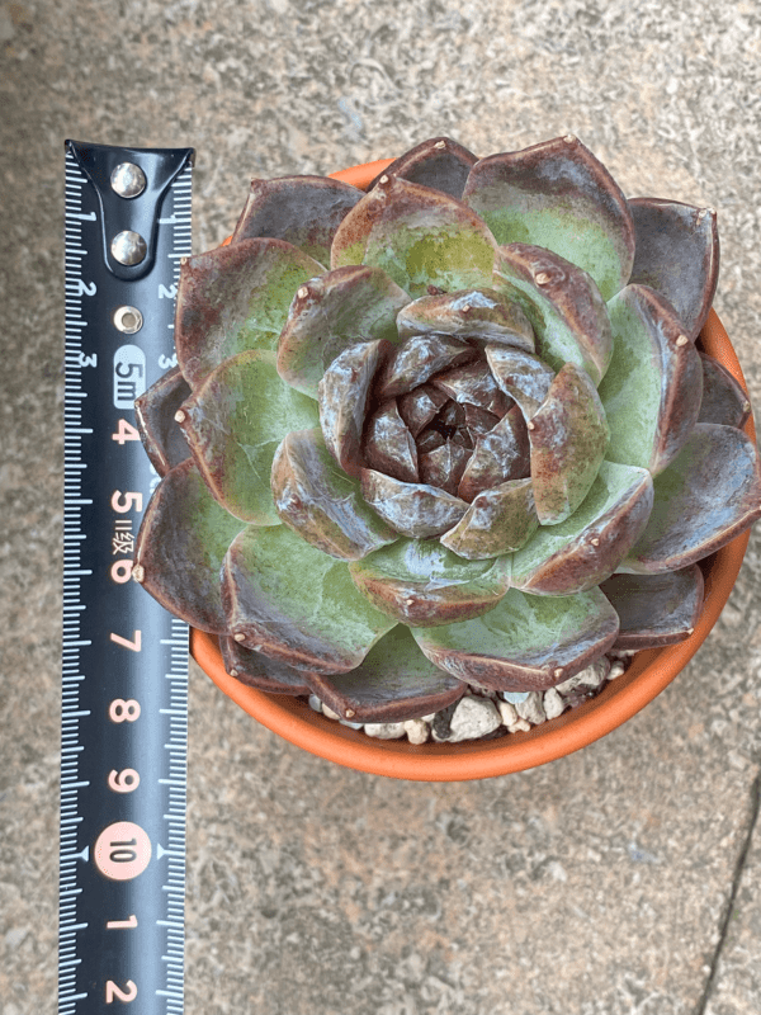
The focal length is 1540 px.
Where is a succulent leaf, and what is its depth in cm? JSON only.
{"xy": [524, 640], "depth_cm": 21.0}
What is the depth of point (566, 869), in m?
0.284
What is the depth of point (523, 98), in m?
0.290
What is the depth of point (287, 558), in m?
0.217
